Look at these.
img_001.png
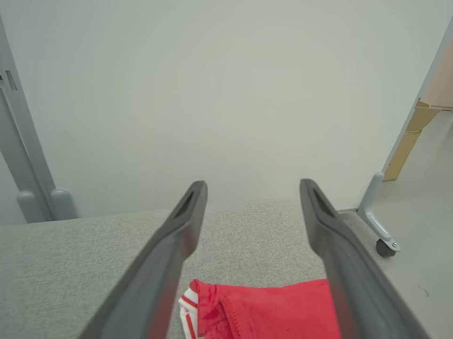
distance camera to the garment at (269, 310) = 18 cm.
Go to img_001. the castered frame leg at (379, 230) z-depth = 86 cm.
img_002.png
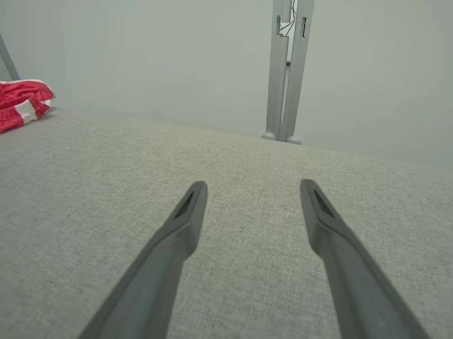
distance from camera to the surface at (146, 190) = 21 cm.
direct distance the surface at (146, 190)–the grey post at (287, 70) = 44 cm.
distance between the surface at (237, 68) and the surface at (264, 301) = 53 cm.
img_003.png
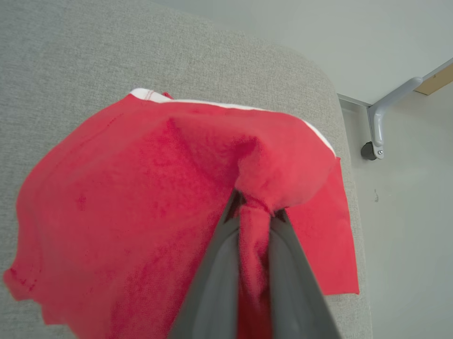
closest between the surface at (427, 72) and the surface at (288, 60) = The surface at (288, 60).
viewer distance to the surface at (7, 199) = 16 cm.
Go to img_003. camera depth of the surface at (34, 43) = 20 cm.
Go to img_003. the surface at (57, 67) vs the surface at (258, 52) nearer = The surface at (57, 67).
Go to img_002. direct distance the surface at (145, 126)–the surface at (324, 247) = 33 cm.
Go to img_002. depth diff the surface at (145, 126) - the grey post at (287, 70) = -16 cm.
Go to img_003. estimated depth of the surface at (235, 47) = 28 cm.
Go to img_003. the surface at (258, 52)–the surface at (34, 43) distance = 22 cm.
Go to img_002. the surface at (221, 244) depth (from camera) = 16 cm.
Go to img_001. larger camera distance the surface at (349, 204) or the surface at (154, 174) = The surface at (349, 204).
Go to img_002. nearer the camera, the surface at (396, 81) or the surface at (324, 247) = The surface at (324, 247).
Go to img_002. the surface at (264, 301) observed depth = 13 cm.
